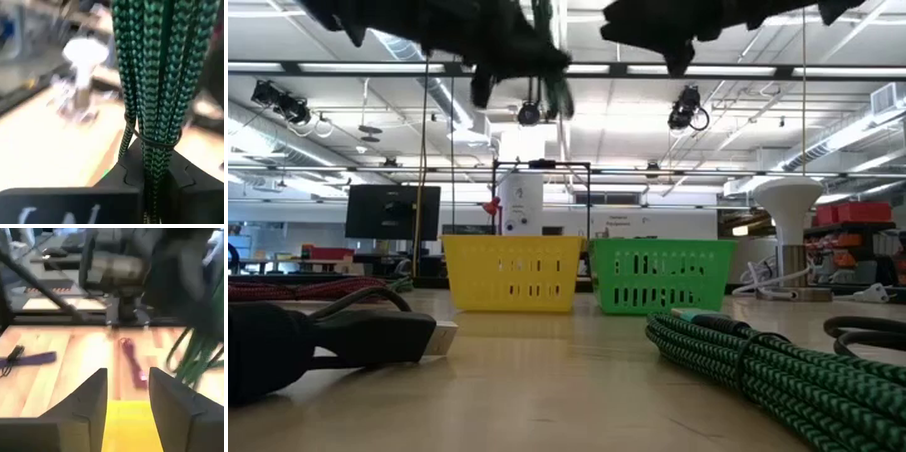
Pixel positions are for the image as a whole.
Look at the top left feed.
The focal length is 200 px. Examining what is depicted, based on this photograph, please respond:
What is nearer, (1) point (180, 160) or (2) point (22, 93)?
(1) point (180, 160)

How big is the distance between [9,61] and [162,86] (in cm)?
284.3

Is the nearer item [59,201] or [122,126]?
[59,201]

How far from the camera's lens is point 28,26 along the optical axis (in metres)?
3.280

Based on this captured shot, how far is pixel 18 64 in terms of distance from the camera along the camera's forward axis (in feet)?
8.244

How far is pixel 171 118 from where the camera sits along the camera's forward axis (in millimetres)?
64

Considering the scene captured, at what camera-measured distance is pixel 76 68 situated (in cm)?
46.1

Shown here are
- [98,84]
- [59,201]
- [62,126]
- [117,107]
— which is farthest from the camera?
[98,84]

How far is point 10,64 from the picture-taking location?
2.476 metres

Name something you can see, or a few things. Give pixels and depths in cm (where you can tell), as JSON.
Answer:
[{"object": "bundled green braided cable", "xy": [163, 75]}, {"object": "white lamp", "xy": [84, 59], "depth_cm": 43.3}]

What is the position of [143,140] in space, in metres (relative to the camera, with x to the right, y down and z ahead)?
(0.011, 0.010, 0.068)

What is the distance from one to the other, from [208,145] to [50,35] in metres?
3.292

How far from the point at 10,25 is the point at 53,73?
2.923 meters

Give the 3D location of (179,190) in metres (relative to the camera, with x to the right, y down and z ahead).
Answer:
(0.020, 0.024, 0.058)

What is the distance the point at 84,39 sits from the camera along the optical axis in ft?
1.537

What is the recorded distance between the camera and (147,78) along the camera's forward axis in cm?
5.9

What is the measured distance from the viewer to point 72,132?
464mm

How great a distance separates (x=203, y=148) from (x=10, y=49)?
9.651 feet
